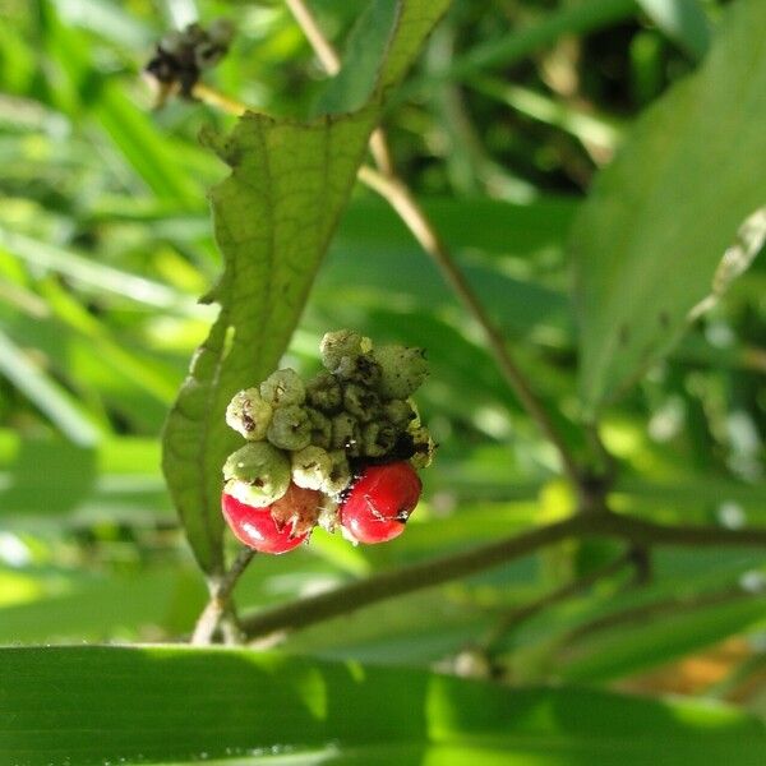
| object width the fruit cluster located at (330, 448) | 1.4 cm. |
